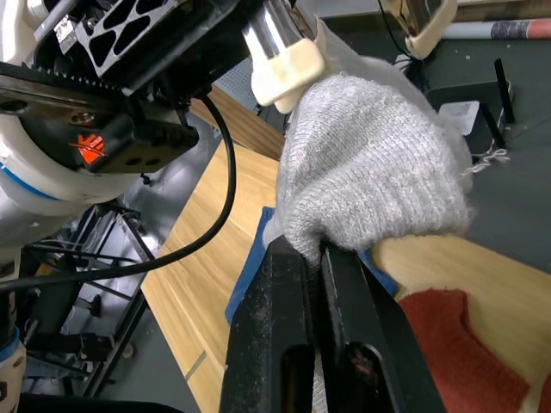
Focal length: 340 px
In camera coordinates, the spot at pixel (x=547, y=311) has a depth of 0.208 m.
In camera coordinates, the spot at pixel (x=328, y=224) has a depth of 0.073 m.
In camera coordinates, the spot at pixel (x=157, y=141) has a depth of 0.112 m.
In camera coordinates, the spot at pixel (x=233, y=272) has a depth of 0.440 m.
